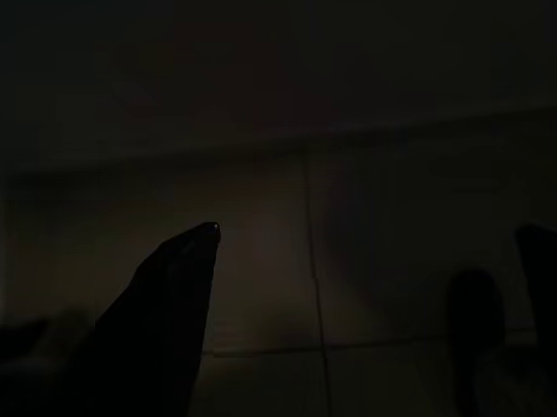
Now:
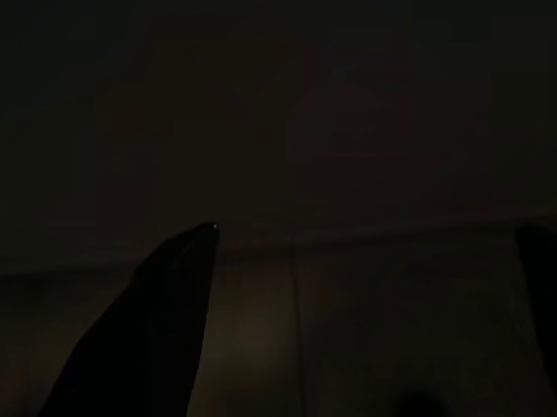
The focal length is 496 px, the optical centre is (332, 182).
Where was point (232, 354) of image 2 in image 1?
[249, 251]
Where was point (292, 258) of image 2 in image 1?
[305, 157]
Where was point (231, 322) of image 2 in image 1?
[246, 220]
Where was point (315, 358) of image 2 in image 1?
[330, 253]
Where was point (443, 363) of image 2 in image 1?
[457, 256]
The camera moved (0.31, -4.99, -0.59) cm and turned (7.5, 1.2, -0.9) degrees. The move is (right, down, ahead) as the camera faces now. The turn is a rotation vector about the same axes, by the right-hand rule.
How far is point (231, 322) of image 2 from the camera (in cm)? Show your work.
Same point in image 1: (246, 220)
Lens distortion: small
Without the rotation = (246, 220) rotated by (-7.5, -1.2, 0.9) degrees = (232, 285)
Shift in y = 285 - 322 = -37 px
Pixels from centre = 285 - 182 = 103 px
Depth = (focal length * move down - pixels from centre * move ahead) / shift = (496 * (-4.99) - 103 * (-0.59)) / (-37) = (-2475.04 - (-60.77)) / (-37) = -2414.27 / (-37) = 65.3 cm
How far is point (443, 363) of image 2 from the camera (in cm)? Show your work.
Same point in image 1: (457, 256)
Lens distortion: small
Without the rotation = (457, 256) rotated by (-7.5, -1.2, 0.9) degrees = (448, 325)
Shift in y = 325 - 363 = -38 px
Pixels from centre = 325 - 182 = 143 px
Depth = (focal length * move down - pixels from centre * move ahead) / shift = (496 * (-4.99) - 143 * (-0.59)) / (-38) = (-2475.04 - (-84.37)) / (-38) = -2390.67 / (-38) = 62.9 cm
